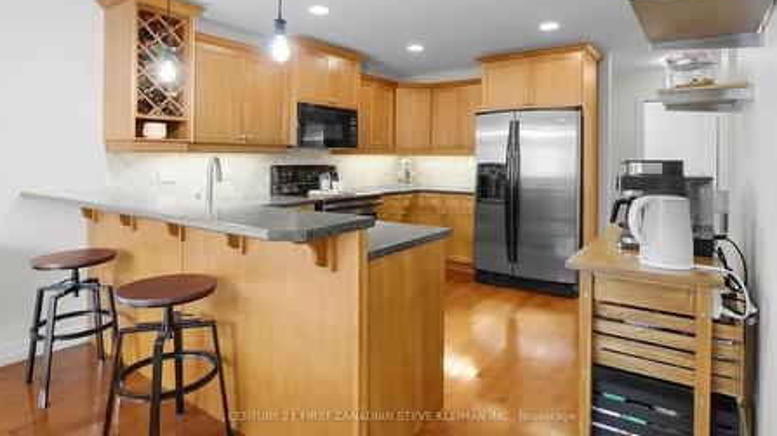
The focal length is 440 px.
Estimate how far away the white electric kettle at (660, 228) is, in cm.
160.4
